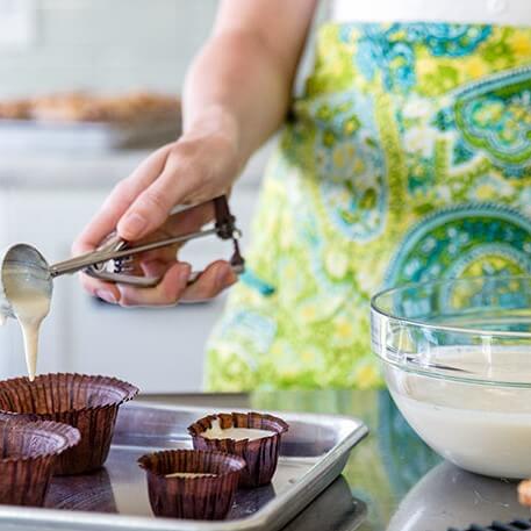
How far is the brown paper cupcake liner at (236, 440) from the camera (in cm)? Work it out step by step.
Endpoints: (188, 429), (287, 429)
True span ≈ 4.9 cm
Span in the image = 287 - 188 = 99 px
Focal length ≈ 1820 px
Distance from the camera = focal length · true span / span in the image = 1820 · 4.9 / 99 = 90.1 cm
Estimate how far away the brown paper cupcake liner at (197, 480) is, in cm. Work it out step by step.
Endpoints: (139, 466), (244, 466)
True span ≈ 4.8 cm
Span in the image = 244 - 139 = 105 px
Distance from the camera = focal length · true span / span in the image = 1820 · 4.8 / 105 = 83.2 cm
